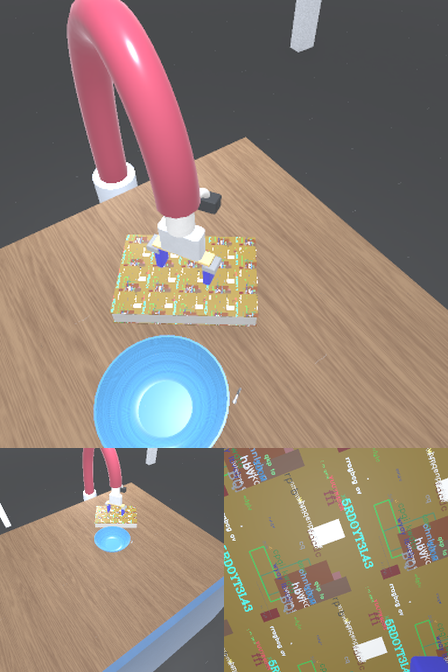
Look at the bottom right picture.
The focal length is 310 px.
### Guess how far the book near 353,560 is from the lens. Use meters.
0.119 meters

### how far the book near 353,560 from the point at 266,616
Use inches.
1.6 inches

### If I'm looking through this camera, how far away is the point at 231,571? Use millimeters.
119 millimeters

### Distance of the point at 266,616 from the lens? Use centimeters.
12.3 centimeters

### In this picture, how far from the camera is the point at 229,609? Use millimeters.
122 millimeters

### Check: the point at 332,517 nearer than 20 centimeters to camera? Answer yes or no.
yes

